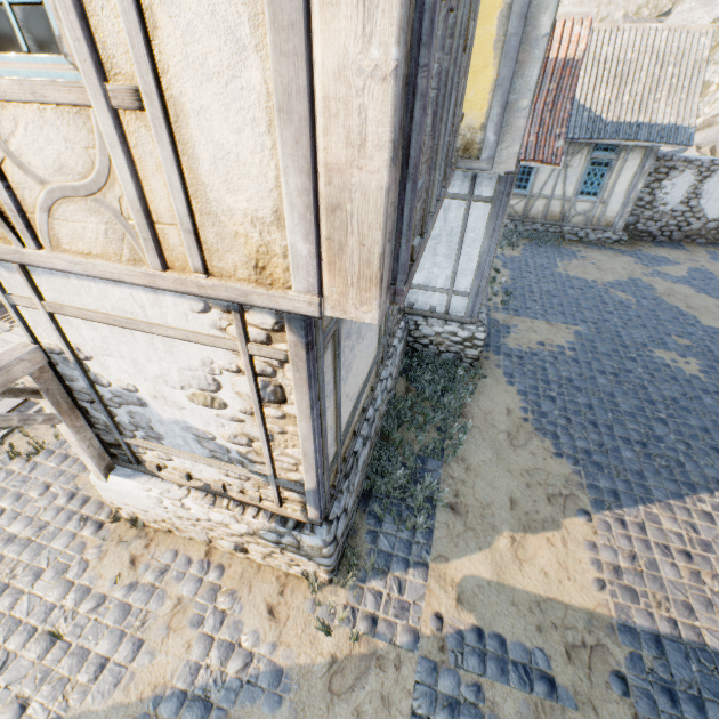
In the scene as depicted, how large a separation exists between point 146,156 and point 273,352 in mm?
1386

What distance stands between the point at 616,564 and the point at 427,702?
123 inches

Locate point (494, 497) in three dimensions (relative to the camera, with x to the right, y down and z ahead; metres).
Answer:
(2.11, 2.15, 5.69)

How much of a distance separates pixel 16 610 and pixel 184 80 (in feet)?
19.8

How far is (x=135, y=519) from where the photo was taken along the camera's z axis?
16.7ft

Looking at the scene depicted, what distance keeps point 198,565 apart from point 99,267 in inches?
162

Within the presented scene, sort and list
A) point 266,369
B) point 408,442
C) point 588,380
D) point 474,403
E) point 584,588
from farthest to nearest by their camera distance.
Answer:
point 588,380, point 474,403, point 408,442, point 584,588, point 266,369

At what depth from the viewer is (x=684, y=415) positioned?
715 centimetres

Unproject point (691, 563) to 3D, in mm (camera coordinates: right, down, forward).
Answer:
(4535, 2787, 4987)

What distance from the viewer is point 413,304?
7773 mm

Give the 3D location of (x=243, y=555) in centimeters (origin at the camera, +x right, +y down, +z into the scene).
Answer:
(-154, 260, 485)

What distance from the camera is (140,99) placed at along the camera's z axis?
67.6 inches

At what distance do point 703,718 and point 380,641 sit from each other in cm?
339

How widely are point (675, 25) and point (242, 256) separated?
59.0ft

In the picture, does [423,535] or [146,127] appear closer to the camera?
[146,127]

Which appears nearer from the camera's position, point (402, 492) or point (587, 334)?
point (402, 492)

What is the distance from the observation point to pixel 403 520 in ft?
17.5

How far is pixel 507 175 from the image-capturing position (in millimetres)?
5900

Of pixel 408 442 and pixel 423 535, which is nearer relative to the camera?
pixel 423 535

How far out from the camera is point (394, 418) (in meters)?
6.61

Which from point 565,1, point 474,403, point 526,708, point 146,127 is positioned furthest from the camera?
point 565,1

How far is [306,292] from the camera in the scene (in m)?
2.10

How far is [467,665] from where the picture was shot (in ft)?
13.3
